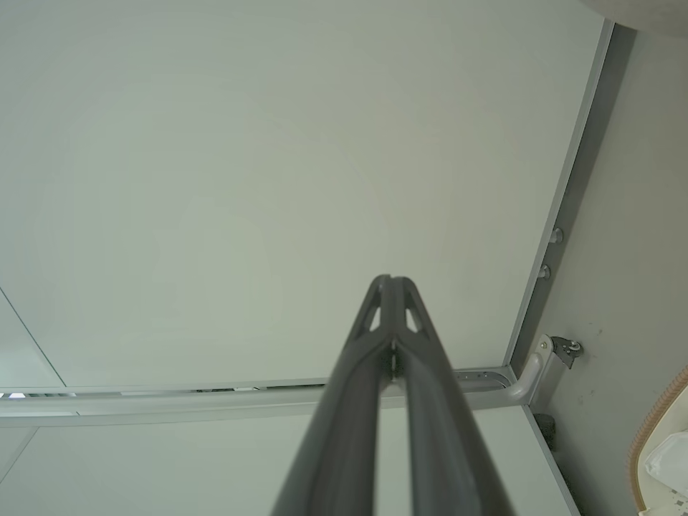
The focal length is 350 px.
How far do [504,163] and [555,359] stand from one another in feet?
1.646

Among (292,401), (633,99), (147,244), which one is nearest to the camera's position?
(633,99)

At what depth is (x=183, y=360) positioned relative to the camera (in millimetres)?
900

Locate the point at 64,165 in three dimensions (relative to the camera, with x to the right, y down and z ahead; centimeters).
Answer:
(-47.7, -15.8, 63.4)

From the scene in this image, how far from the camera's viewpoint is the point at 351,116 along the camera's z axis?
0.598m

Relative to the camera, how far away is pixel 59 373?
35.69 inches

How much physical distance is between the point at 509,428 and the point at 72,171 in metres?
1.005

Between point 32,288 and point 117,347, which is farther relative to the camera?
point 117,347

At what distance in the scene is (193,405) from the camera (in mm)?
861

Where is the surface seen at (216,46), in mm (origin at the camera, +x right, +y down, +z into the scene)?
(-194, -323, 547)

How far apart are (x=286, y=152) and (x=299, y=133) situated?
4.1 centimetres

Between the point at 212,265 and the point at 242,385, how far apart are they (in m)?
0.380

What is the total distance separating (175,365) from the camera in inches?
35.72

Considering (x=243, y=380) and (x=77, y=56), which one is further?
(x=243, y=380)

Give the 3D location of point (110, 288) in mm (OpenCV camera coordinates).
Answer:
(-486, 64, 777)

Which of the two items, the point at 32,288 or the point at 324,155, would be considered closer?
the point at 324,155

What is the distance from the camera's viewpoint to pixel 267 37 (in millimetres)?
540

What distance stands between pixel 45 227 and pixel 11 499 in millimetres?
526

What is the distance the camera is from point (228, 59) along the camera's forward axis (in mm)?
556

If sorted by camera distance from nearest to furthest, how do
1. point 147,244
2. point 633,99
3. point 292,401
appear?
1. point 633,99
2. point 147,244
3. point 292,401

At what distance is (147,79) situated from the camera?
568 millimetres

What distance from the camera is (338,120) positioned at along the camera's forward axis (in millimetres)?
601

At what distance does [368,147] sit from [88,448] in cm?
84.9
